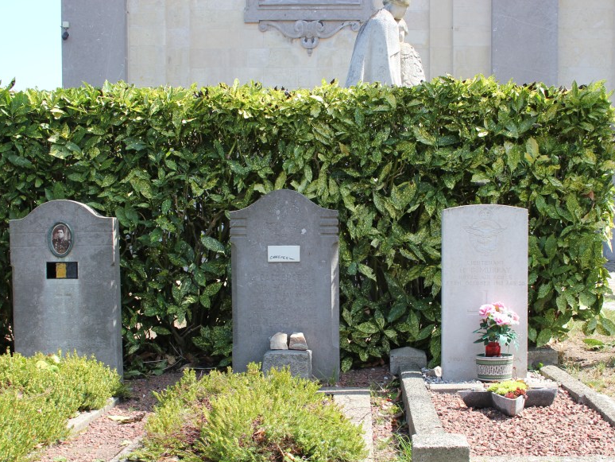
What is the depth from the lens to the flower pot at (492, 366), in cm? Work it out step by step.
Opposite edges: (476, 367), (514, 367)
Physical span parallel to the image plane ≈ 32.0 cm
Apparent span = 514 − 476 = 38 px
Focal length ≈ 690 px
Distance from the camera = focal length × physical span / apparent span = 690 × 32.0 / 38 = 581.1 cm
